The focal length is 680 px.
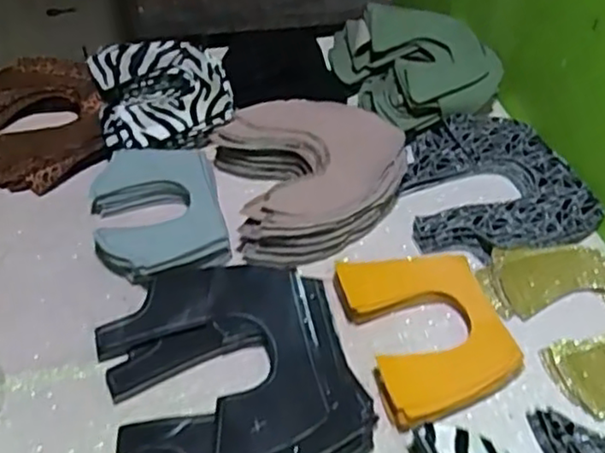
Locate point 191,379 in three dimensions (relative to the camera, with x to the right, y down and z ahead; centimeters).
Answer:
(-9.2, 12.7, 56.8)

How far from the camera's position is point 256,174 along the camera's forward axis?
2.383 ft

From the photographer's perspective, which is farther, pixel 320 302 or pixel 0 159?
pixel 0 159

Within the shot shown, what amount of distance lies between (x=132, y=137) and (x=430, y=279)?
0.333m

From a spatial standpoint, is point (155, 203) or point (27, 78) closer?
point (155, 203)

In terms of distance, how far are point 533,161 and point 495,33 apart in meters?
0.192

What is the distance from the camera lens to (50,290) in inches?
24.76

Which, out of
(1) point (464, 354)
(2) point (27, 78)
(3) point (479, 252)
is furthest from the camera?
(2) point (27, 78)

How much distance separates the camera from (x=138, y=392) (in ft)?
1.819

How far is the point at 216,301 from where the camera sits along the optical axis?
0.590 m

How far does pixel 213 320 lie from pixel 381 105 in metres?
0.321

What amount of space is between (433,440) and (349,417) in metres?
0.063

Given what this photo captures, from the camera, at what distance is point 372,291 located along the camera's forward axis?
61.0 centimetres

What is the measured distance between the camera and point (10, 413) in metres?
0.543

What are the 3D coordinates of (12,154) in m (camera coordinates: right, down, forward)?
(-0.300, -0.074, 0.698)

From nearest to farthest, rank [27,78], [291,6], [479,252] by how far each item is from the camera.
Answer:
1. [479,252]
2. [27,78]
3. [291,6]

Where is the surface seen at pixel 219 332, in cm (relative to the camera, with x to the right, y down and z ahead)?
(-7.1, 9.0, 58.0)

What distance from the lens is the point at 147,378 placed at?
559 millimetres

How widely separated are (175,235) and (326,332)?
168 millimetres

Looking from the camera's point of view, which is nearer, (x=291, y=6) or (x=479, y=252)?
(x=479, y=252)

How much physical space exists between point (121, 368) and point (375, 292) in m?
0.226

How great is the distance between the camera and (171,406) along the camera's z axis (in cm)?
55.9

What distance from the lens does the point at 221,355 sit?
57.8cm
